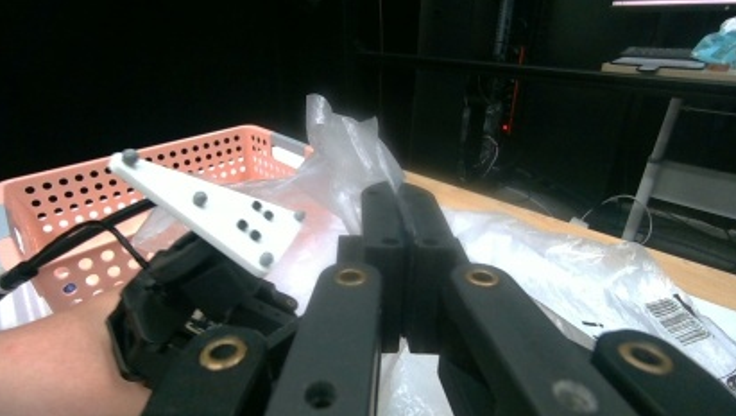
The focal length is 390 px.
sensor-to-surface at <633, 327> distance:
0.301 m
the surface at <418, 232> camera range:
0.083 m
sensor-to-surface at <419, 205> distance:
0.097 m
the surface at <332, 18> camera distance:
1.405 m
